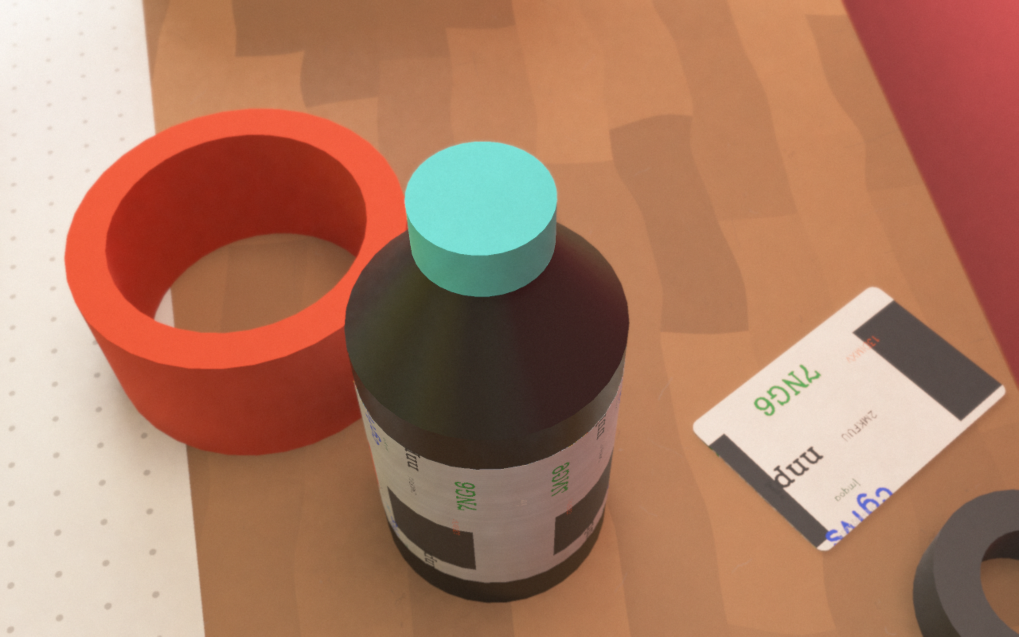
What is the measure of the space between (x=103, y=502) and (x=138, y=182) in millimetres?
96

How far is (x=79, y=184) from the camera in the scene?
0.398 m

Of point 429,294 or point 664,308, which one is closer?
point 429,294

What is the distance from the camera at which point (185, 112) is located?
41.9 cm

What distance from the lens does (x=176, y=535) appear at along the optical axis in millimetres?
317

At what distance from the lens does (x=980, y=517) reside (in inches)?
11.69

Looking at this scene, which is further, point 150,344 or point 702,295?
point 702,295

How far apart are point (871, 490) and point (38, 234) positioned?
0.948 ft

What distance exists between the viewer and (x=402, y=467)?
0.835ft

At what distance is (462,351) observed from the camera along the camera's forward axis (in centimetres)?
22.4

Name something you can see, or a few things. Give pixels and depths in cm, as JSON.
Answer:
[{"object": "card", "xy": [848, 416], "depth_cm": 33.7}, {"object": "bottle", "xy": [489, 377], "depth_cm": 22.6}]

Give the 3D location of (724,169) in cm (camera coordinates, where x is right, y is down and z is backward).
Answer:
(7.8, -5.4, -39.9)

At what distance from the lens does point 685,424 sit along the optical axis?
33.7 centimetres

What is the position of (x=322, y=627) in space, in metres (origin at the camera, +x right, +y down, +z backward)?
(-0.051, 0.085, -0.301)

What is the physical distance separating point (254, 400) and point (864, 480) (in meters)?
0.179

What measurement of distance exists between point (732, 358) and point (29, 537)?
218 mm

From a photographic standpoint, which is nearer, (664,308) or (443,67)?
(664,308)

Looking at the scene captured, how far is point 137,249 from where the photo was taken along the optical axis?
34.3cm
